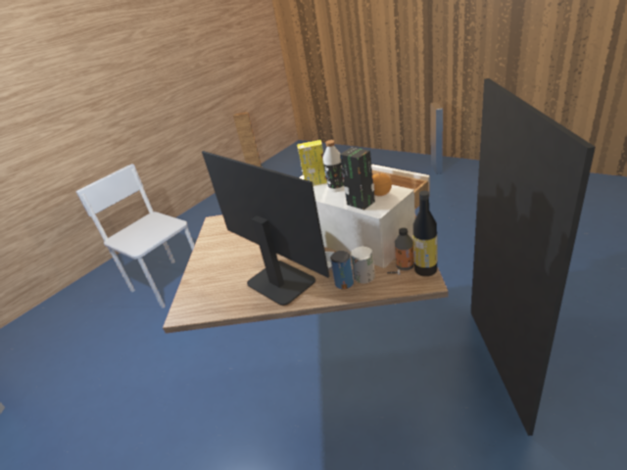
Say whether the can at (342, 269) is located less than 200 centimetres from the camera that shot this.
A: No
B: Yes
B
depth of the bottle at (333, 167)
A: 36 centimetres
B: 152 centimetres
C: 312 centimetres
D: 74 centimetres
B
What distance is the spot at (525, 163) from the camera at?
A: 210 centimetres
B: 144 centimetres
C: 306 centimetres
B
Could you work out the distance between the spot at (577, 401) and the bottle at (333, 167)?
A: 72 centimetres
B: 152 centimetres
B
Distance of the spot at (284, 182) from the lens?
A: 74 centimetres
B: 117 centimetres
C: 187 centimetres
B
